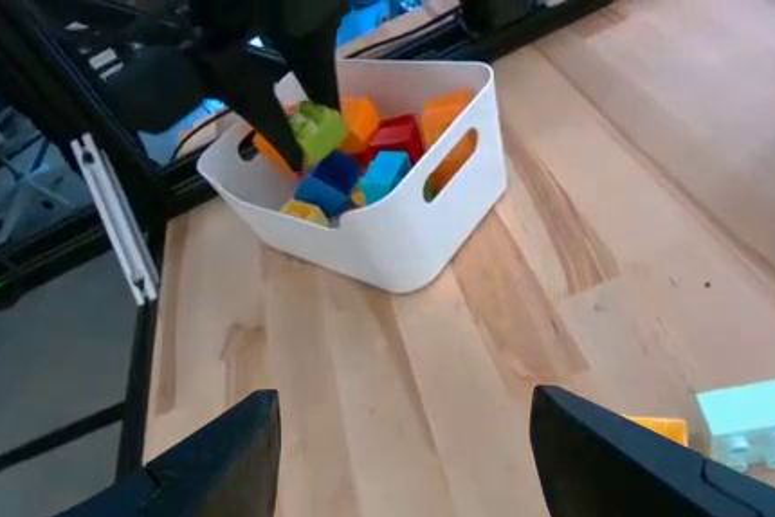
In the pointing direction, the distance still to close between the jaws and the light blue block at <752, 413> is 10.0 centimeters.
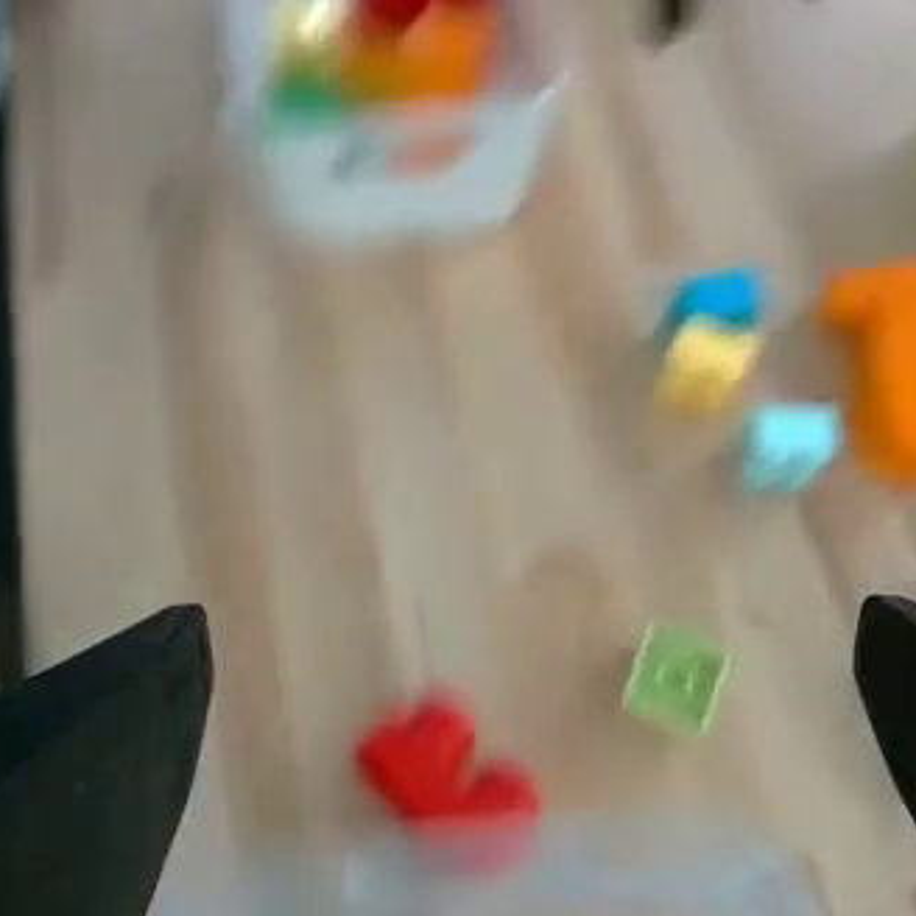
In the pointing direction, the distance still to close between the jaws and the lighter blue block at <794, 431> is 25.2 centimeters.
